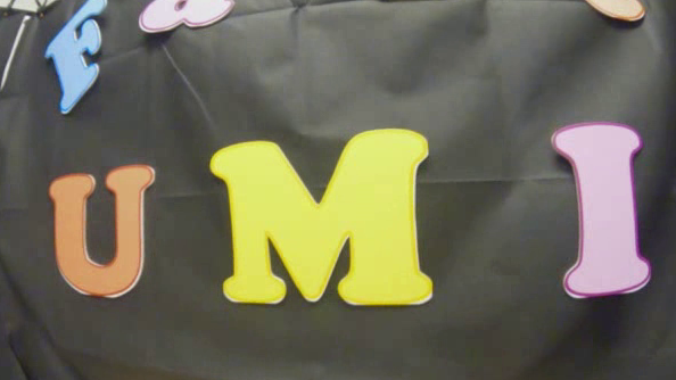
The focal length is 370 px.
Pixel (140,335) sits 59.2 centimetres from the camera.
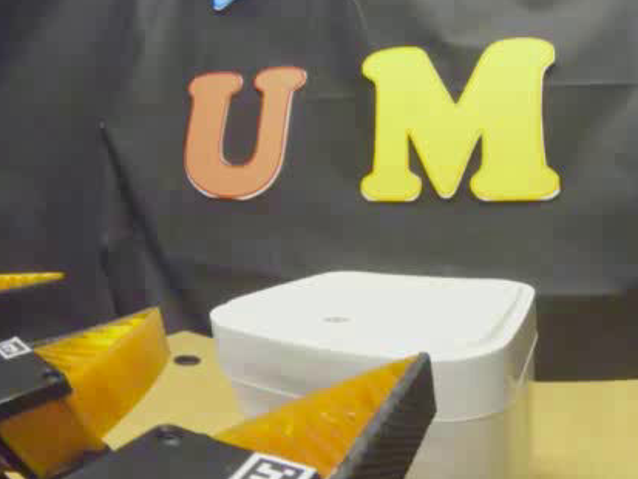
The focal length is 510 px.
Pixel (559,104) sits 67.7 centimetres from the camera.
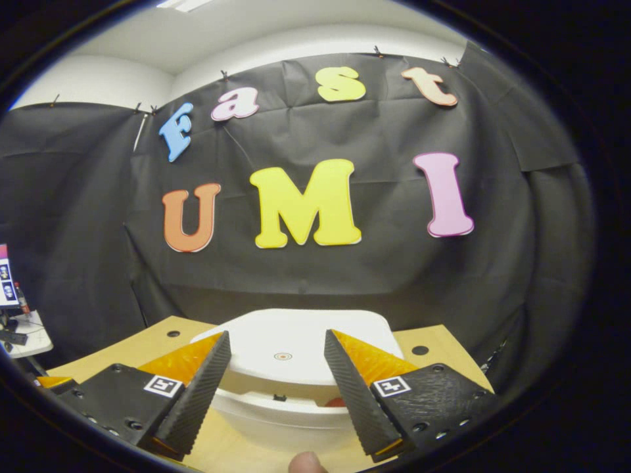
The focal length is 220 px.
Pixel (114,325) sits 57.9 centimetres from the camera.
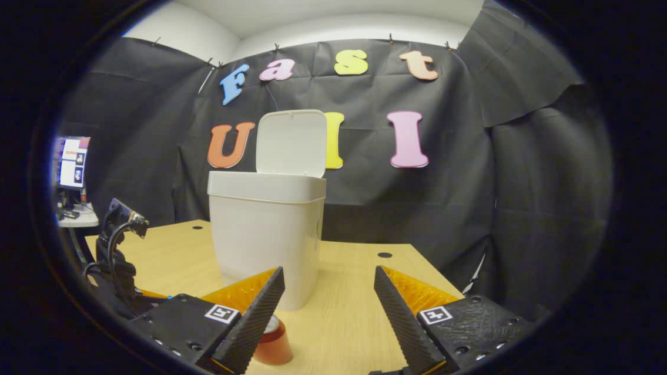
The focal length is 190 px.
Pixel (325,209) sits 81.0 centimetres from the camera.
